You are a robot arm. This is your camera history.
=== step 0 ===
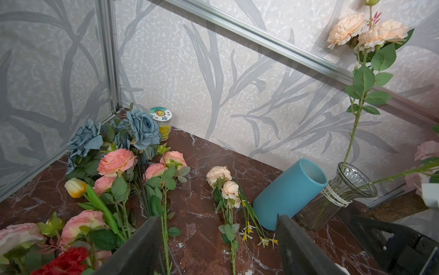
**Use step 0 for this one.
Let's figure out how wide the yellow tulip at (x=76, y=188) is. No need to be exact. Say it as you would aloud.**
Four centimetres.

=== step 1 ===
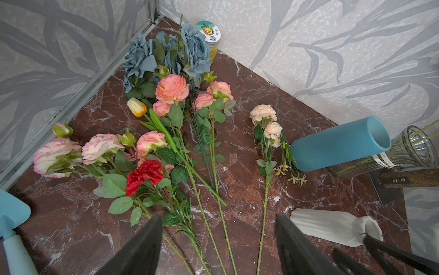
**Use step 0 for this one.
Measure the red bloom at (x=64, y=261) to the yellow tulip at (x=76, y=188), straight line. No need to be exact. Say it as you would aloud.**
Sixteen centimetres.

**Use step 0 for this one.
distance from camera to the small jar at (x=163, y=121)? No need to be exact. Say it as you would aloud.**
Fifty-one centimetres.

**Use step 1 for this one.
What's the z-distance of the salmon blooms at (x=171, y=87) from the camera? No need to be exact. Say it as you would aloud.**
Thirty-two centimetres.

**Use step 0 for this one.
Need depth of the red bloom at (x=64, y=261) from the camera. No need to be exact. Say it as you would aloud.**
Twenty-two centimetres.

